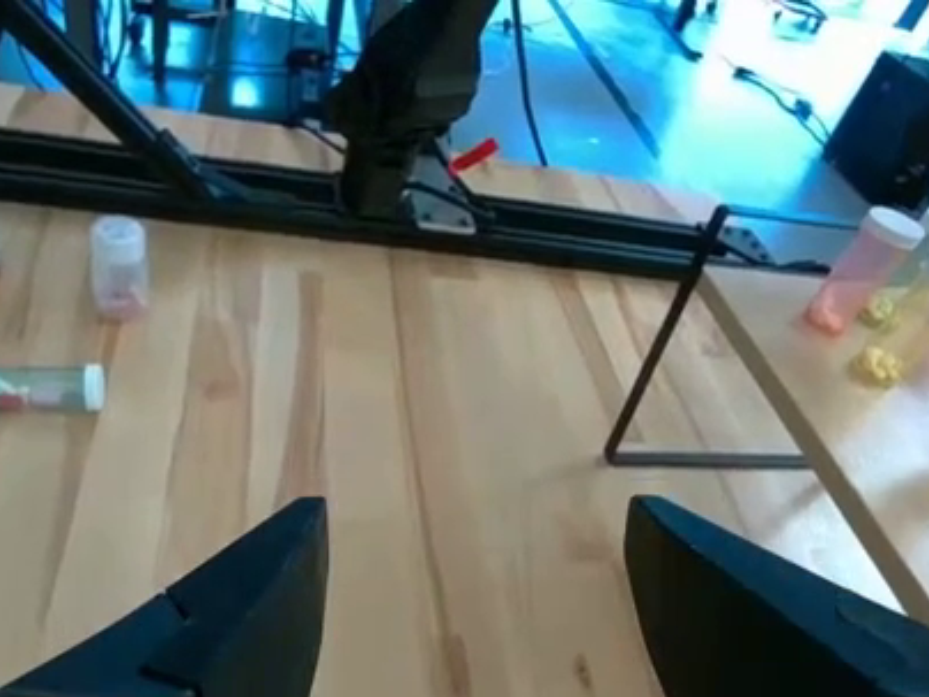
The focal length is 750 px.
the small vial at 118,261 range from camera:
45.5 centimeters.
